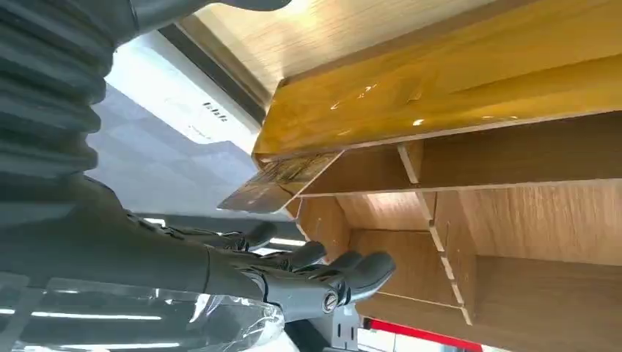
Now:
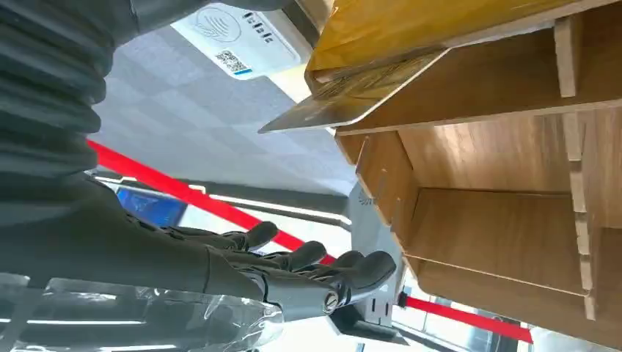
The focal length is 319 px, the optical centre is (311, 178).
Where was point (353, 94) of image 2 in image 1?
[281, 184]
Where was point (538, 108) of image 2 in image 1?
[400, 189]
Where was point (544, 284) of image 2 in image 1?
[436, 302]
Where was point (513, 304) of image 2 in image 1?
[423, 319]
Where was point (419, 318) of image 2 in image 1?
[388, 340]
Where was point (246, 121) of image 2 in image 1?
[207, 153]
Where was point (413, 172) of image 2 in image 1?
[345, 217]
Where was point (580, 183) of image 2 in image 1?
[435, 233]
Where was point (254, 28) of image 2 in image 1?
[212, 112]
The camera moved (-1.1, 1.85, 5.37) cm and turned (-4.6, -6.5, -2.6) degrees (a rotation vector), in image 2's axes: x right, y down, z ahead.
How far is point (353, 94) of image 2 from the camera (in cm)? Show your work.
Same point in image 1: (281, 184)
Lens distortion: small
Without the rotation = (281, 184) rotated by (4.6, 6.5, 2.6) degrees = (318, 158)
Disparity in y = 158 - 94 = 64 px
Pixels from centre = 158 - 178 = -20 px
Depth = (focal length * move down - pixels from centre * move ahead) / disparity = (319 * 1.85 - (-20) * 5.37) / 64 = (590.15 - (-107.4)) / 64 = 697.55 / 64 = 10.9 cm
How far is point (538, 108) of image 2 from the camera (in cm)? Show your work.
Same point in image 1: (400, 189)
Lens distortion: small
Without the rotation = (400, 189) rotated by (4.6, 6.5, 2.6) degrees = (440, 168)
Disparity in x = 440 - 538 = -98 px
Pixels from centre = 440 - 311 = 129 px
Depth = (focal length * move right - pixels from centre * move ahead) / disparity = (319 * (-1.1) - 129 * 5.37) / (-98) = (-350.9 - 692.73) / (-98) = -1043.63 / (-98) = 10.6 cm
